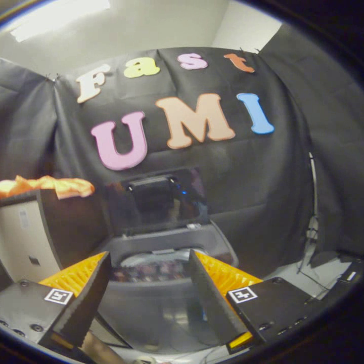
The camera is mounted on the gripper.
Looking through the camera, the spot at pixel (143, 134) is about 74.4 cm away.
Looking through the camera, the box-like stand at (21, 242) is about 22.4 cm away.
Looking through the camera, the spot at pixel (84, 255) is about 33.6 cm away.
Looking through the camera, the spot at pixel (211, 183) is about 75.6 cm away.
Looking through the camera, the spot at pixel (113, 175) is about 74.6 cm away.
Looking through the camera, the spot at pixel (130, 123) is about 74.1 cm away.
